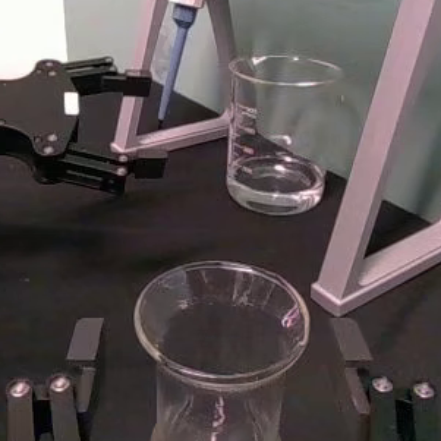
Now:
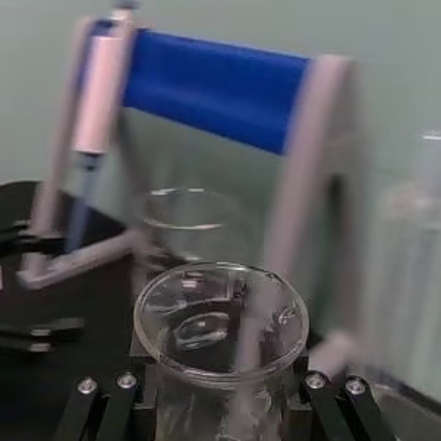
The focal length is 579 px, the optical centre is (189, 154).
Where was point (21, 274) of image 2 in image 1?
[109, 146]
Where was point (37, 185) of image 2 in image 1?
hidden
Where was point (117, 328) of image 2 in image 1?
[206, 197]
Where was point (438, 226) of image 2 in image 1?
out of view
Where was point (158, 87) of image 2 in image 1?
out of view
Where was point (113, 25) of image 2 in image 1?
out of view
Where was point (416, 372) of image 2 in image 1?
out of view
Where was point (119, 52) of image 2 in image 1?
out of view
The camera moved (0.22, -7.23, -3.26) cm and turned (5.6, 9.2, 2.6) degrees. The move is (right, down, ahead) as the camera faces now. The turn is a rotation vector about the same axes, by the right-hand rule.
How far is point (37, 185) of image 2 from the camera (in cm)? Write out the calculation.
Same point in image 1: hidden, so can't triangulate
Estimated depth ≈ 85.2 cm
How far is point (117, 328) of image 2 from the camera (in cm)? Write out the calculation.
Same point in image 1: (206, 197)
Lens distortion: small
Corrected for the turn = (206, 197) rotated by (-5.6, -9.2, -2.6) degrees = (115, 256)
Shift in y = 256 - 328 = -72 px
Pixels from centre = 256 - 154 = 102 px
Depth = (focal length · move down - pixels from centre · move ahead) / shift = (579 · (-7.23) - 102 · (-3.26)) / (-72) = (-4186.17 - (-332.52)) / (-72) = -3853.65 / (-72) = 53.5 cm
